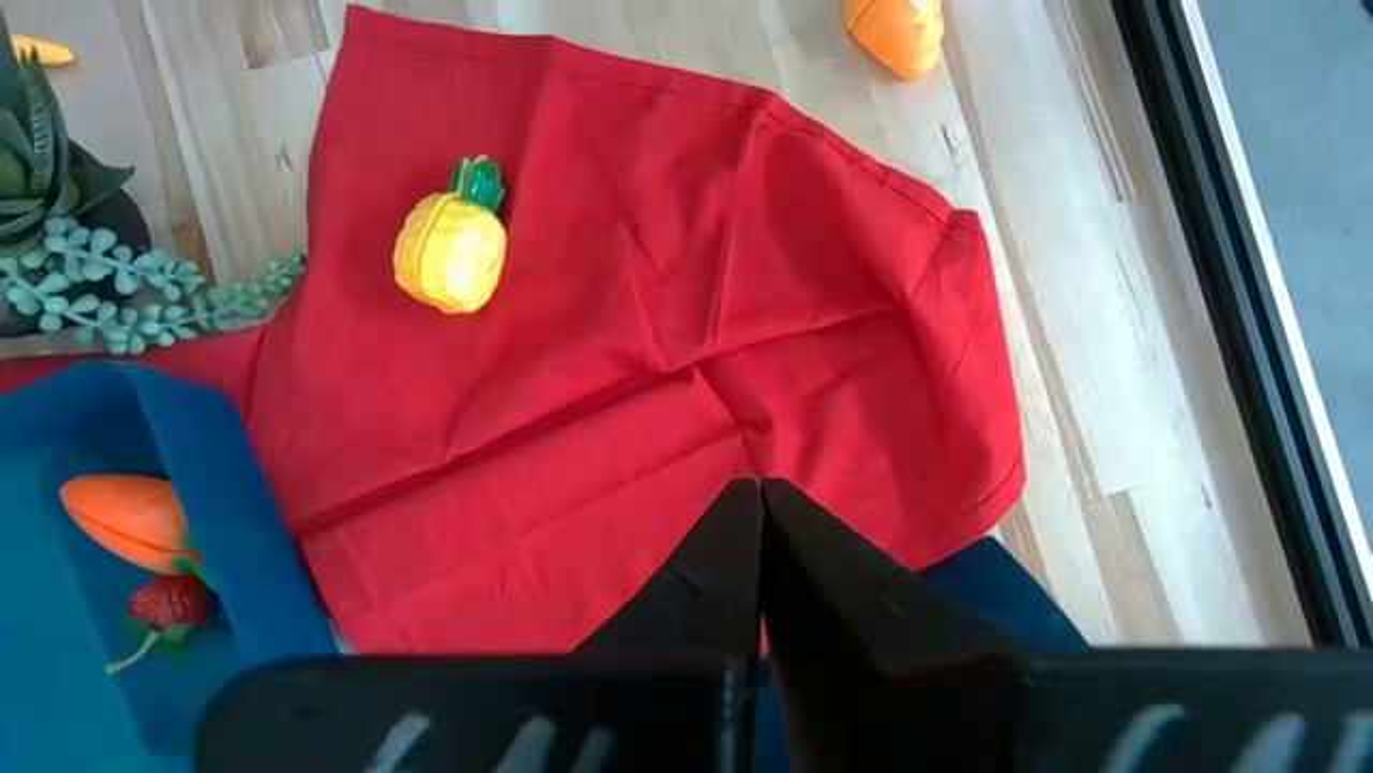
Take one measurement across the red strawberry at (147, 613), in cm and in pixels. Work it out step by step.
Actual span ≈ 2.8 cm
Endpoints: (133, 592), (165, 641)
Span in pixels = √((165 - 133)² + (641 - 592)²) = 59 px
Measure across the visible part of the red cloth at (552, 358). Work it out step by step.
Actual span ≈ 37.2 cm
Endpoints: (279, 315), (1018, 432)
Span in pixels = √((1018 - 279)² + (432 - 315)²) = 748 px
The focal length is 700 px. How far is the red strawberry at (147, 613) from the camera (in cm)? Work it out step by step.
Depth = focal length × actual span / span in pixels = 700 × 2.8 / 59 = 33.2 cm
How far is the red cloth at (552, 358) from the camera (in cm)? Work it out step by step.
Depth = focal length × actual span / span in pixels = 700 × 37.2 / 748 = 34.8 cm
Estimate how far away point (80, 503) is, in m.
0.31
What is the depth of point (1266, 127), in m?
1.25
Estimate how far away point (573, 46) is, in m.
0.36
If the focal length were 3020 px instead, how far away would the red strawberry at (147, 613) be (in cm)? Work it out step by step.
Depth = focal length × actual span / span in pixels = 3020 × 2.8 / 59 = 143.3 cm
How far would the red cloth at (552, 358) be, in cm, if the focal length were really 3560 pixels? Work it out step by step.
Depth = focal length × actual span / span in pixels = 3560 × 37.2 / 748 = 177.0 cm
